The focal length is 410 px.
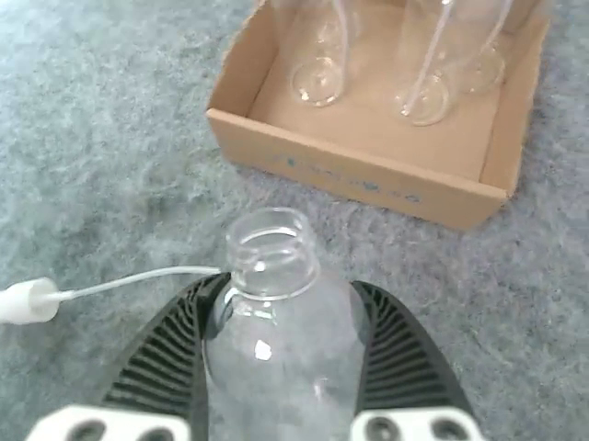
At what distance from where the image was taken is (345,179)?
239 mm

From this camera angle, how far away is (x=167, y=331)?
103 mm

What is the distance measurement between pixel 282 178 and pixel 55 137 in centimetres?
16.0

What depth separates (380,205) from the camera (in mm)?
252

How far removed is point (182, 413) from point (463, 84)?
26.7cm

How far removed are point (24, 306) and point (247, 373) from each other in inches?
6.82

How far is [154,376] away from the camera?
0.295 feet

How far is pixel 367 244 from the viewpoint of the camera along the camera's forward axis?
24.5 cm

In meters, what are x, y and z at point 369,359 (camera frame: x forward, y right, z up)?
(0.097, 0.015, -0.032)

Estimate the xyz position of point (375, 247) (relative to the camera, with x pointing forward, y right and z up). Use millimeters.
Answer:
(244, 43, -15)

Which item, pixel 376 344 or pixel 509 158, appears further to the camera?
pixel 509 158

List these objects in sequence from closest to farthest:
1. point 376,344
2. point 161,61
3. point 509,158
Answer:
point 376,344 < point 509,158 < point 161,61

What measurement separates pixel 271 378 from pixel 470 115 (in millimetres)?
228

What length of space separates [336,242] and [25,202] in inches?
8.01

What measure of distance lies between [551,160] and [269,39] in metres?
0.194

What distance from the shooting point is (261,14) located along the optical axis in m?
0.249

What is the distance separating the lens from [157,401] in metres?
0.084

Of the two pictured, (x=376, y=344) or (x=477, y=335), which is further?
(x=477, y=335)

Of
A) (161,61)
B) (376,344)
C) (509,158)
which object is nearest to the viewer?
(376,344)

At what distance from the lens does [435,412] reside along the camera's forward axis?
3.16 inches

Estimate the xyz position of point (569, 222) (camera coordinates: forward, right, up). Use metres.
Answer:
(0.244, 0.156, -0.001)

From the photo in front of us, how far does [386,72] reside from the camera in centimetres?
28.5

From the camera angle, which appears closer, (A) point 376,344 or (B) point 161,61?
(A) point 376,344
